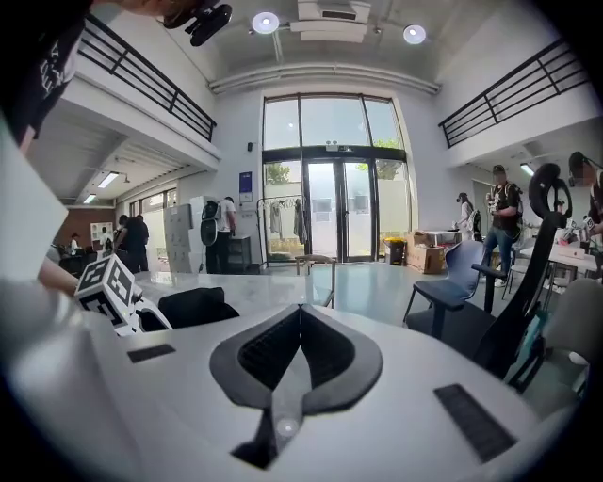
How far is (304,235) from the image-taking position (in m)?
2.494

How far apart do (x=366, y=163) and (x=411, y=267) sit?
243.8 cm

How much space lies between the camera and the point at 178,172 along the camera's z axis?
108.52 inches

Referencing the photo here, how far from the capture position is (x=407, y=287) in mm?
1813

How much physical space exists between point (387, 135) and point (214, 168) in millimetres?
4134

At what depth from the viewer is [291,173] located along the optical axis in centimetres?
296.8

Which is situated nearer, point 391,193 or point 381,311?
point 381,311

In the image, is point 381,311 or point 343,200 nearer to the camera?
point 381,311

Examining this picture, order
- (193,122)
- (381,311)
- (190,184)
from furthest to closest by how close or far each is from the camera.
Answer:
(190,184) → (193,122) → (381,311)

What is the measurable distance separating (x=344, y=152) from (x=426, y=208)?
222.4cm

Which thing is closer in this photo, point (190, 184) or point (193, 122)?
point (193, 122)

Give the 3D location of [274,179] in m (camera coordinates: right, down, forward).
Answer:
(-0.620, -1.287, 3.003)

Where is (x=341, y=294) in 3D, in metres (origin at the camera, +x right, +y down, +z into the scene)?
(0.548, 0.803, 1.899)

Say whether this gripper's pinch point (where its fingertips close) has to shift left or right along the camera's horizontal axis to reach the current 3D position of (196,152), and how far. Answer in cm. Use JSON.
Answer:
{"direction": "left", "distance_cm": 198.3}

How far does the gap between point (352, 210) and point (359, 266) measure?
121.9cm

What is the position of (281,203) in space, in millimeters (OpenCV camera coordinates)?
(-423, -664, 2761)

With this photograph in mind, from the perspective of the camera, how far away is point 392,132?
271.8cm

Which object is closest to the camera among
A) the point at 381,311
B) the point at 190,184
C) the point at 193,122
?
the point at 381,311

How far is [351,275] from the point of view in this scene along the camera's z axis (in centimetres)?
249.3

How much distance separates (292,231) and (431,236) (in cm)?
292.3

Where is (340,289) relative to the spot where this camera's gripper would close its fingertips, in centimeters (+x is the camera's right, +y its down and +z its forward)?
(57.5, 72.9, 192.4)

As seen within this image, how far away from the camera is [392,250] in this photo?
2.735 m

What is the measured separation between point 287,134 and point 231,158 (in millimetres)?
1393

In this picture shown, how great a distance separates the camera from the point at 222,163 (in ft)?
9.051

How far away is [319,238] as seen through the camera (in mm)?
3090

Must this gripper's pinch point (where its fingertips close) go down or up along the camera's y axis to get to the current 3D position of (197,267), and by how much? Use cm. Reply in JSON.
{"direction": "down", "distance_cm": 58.4}

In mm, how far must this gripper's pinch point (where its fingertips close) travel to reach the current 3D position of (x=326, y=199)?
3056
